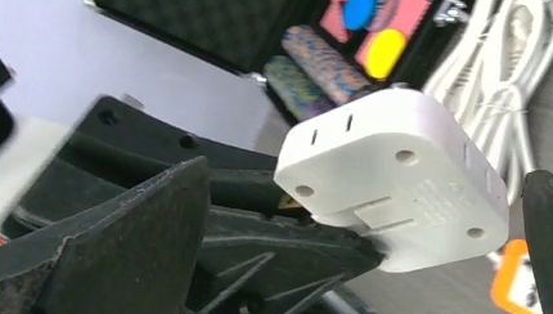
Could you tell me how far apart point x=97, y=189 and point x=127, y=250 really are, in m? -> The distance separating point x=97, y=189 and point x=127, y=250 is roughly 0.103 meters.
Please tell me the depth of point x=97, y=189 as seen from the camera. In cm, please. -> Point x=97, y=189 appears at a camera distance of 21.0 centimeters.
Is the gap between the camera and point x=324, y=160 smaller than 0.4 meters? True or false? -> True
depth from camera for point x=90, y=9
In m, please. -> In camera coordinates, point x=90, y=9 has a depth of 0.651 meters.
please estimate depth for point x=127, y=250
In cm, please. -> The estimated depth of point x=127, y=250 from the camera is 11.3 centimeters.
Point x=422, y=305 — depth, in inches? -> Measured from the camera, point x=422, y=305 is 18.2 inches away.
